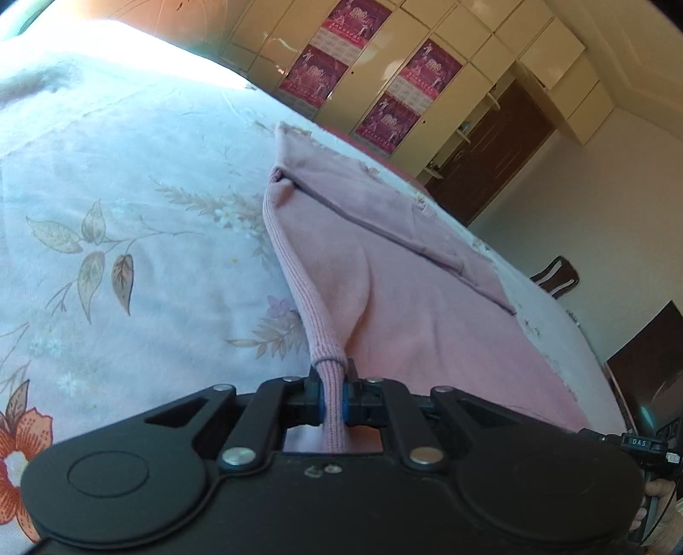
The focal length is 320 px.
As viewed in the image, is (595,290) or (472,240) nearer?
(472,240)

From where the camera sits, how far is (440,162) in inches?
118.67

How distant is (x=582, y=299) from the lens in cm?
208.0

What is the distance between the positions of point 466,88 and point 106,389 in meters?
2.955

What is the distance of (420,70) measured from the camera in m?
2.070

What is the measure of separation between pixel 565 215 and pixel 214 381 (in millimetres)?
3357

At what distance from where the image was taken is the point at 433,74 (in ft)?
6.843

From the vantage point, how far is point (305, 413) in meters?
0.101

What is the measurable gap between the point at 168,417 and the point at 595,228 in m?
3.189

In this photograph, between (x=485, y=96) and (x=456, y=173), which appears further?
(x=456, y=173)

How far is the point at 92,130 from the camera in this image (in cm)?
20.3

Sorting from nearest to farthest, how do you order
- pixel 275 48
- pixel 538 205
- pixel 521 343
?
pixel 521 343
pixel 275 48
pixel 538 205

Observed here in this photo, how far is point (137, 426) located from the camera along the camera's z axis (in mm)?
62

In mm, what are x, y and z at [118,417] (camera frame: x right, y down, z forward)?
(-93, 55, 107)

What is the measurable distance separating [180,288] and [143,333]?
0.130ft

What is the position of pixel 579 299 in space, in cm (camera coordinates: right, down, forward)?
(207.8, 7.8, 211.3)

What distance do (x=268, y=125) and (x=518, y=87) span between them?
3.327 metres

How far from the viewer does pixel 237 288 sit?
0.200 meters

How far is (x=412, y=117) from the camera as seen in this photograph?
2362mm

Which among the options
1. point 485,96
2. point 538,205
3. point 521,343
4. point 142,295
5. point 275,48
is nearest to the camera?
point 142,295

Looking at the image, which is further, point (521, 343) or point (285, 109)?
point (285, 109)

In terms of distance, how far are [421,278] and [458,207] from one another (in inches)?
136.57

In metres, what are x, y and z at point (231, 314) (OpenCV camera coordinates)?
(-0.061, 0.015, 0.183)
